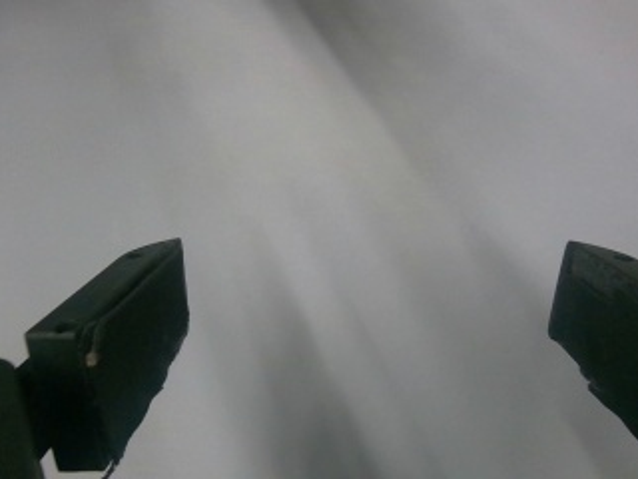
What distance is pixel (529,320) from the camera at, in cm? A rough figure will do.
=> 16 cm.
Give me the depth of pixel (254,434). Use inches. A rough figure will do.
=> 6 in.
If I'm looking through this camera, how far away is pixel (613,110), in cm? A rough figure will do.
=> 21 cm.
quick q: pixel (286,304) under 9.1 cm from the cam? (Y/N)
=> N.
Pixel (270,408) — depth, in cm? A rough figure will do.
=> 15 cm.
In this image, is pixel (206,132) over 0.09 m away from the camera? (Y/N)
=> Y.
